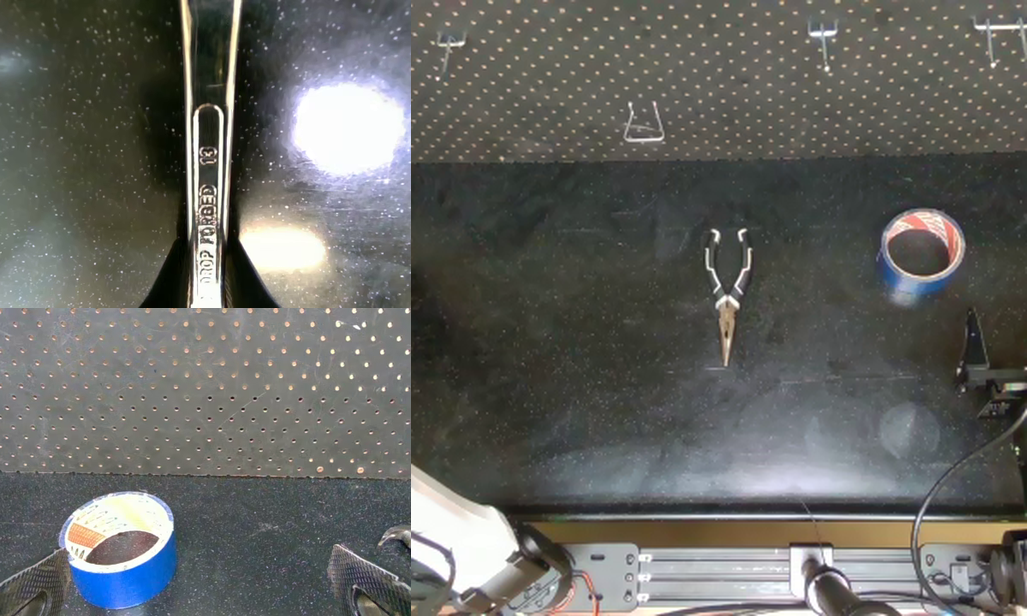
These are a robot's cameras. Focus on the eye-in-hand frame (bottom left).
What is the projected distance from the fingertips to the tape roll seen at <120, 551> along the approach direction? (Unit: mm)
122 mm in the pointing direction.
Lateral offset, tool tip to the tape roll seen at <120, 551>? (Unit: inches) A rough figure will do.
Maybe 3 in to the left.
